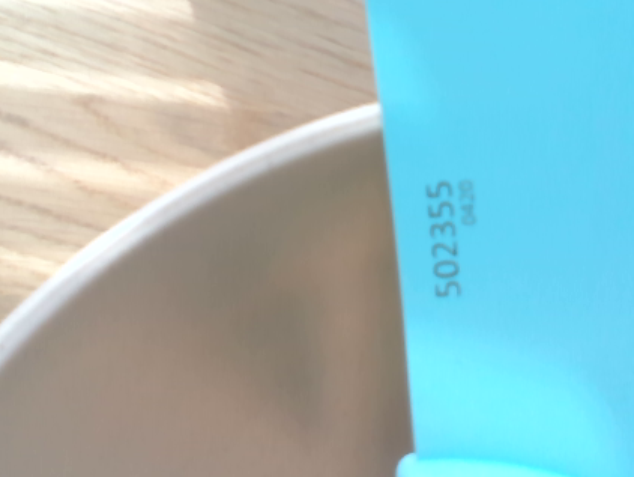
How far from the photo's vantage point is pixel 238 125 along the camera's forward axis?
0.695 feet

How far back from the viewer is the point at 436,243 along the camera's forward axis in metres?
0.121

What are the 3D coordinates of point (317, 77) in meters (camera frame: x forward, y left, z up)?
(0.215, 0.000, 0.038)

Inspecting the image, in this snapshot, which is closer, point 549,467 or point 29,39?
point 549,467

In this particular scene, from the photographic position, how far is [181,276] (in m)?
0.135

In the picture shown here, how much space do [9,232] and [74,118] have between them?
0.099 feet

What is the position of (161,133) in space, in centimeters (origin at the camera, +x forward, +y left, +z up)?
(21.1, 3.6, 2.5)

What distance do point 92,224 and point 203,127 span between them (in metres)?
0.034

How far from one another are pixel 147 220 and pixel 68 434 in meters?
0.040

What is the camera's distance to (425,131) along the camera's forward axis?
0.118m

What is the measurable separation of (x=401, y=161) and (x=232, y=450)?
0.240ft

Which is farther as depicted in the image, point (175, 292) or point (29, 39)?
point (29, 39)

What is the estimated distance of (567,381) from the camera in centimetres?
12.3

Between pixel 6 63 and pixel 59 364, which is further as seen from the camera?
pixel 6 63

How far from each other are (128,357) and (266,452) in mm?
43

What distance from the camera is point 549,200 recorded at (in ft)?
0.392

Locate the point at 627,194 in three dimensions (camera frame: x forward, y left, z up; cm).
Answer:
(11.9, -4.0, 0.6)

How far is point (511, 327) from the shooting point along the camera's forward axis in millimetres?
122

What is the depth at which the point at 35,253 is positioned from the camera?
20.4cm

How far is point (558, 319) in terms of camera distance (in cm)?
12.2
